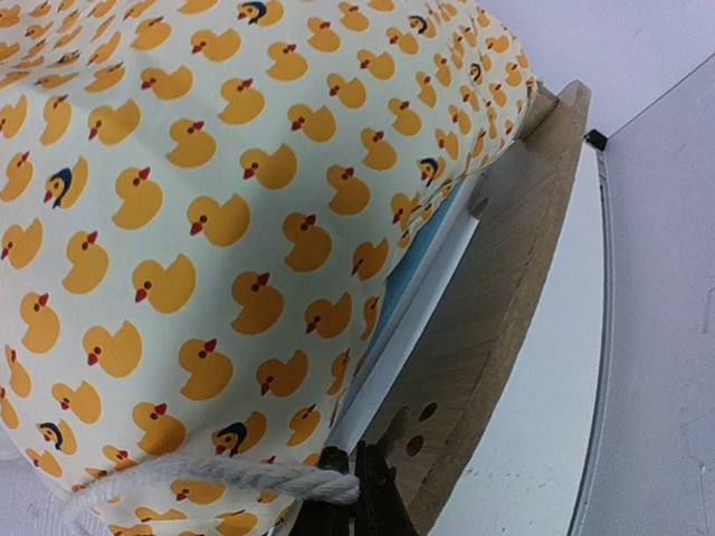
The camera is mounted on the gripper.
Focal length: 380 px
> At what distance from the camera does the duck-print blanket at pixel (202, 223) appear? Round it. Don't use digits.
Nine centimetres
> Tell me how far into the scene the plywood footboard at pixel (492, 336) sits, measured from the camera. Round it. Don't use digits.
Fourteen centimetres
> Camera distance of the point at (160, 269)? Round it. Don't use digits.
Nine centimetres
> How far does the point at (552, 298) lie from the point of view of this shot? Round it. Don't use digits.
Thirty-three centimetres
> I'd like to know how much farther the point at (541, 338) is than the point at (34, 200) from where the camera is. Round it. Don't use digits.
Twenty-three centimetres
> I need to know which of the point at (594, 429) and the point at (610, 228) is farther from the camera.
The point at (610, 228)
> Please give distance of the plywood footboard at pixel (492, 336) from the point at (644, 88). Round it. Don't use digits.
Forty-nine centimetres
